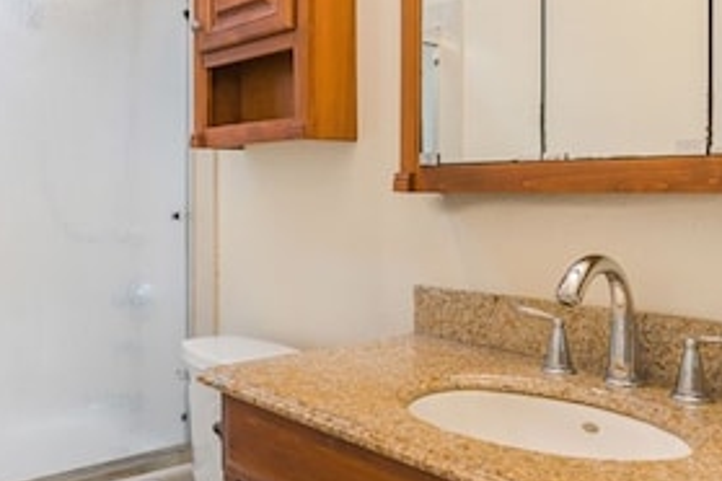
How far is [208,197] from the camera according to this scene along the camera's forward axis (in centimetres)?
229

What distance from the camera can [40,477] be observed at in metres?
2.08

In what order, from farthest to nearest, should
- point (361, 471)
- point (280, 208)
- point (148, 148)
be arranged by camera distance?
point (148, 148), point (280, 208), point (361, 471)

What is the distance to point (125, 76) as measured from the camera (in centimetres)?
233

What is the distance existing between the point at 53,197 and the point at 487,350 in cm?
145

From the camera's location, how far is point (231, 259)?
2162mm

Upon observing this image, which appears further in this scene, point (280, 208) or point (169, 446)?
point (169, 446)

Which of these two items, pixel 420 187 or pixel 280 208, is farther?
pixel 280 208

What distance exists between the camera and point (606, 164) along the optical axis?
4.35 ft

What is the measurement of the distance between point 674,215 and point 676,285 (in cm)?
11

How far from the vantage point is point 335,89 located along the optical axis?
1693mm

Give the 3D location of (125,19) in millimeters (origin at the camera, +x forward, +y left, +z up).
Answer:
(2311, 767, 718)

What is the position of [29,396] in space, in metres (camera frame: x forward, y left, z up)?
(2.19, 1.03, -0.48)

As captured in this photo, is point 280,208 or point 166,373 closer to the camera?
point 280,208

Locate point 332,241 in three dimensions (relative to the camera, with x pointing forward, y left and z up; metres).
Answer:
(1.83, 0.08, 0.00)

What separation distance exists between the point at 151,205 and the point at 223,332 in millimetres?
502

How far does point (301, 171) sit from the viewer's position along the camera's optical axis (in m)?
1.90

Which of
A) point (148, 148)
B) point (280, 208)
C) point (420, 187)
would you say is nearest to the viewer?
point (420, 187)

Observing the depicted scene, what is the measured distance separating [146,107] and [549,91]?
142cm

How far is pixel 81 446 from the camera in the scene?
7.34 ft

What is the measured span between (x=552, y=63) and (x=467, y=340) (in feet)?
1.77

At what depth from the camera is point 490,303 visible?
149cm

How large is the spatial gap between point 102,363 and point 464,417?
4.87 ft
